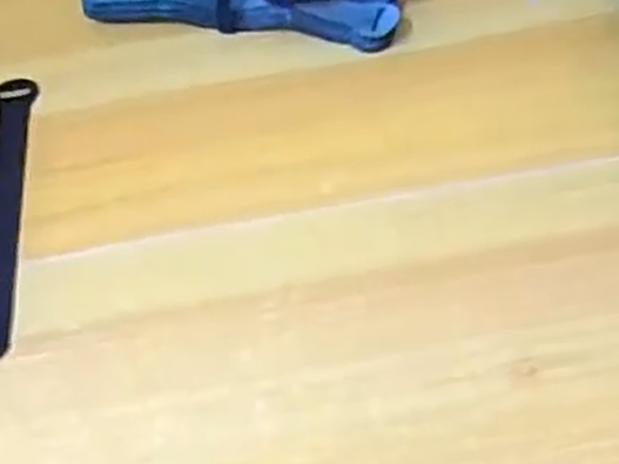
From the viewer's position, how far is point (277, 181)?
544 millimetres

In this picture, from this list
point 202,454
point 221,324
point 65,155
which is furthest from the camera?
point 65,155

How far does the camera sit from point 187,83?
1.850ft

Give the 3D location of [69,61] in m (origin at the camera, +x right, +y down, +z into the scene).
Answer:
(-0.151, -0.107, 0.577)

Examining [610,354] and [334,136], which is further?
[334,136]

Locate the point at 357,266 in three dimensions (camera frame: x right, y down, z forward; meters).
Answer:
(0.025, 0.018, 0.482)

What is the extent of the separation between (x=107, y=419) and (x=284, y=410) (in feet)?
0.269

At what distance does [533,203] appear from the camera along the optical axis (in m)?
0.482

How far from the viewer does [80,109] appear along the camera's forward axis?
0.545 meters

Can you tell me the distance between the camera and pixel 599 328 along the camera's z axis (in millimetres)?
437

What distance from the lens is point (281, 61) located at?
57.6cm

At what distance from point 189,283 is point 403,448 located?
0.141 m

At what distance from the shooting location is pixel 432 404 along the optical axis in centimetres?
43.0

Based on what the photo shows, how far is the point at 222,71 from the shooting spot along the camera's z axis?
22.47 inches

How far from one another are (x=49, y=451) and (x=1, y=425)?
0.028 m

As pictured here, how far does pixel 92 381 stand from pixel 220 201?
5.36 inches

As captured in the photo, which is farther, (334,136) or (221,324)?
(334,136)

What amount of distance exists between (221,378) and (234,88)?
7.76 inches

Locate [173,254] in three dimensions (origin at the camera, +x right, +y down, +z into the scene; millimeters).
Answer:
(-73, 12, 495)

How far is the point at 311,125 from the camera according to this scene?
560 mm

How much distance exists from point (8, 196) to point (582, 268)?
306mm

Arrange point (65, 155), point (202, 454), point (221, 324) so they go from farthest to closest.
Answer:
point (65, 155) → point (221, 324) → point (202, 454)

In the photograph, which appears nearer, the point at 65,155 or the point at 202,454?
the point at 202,454
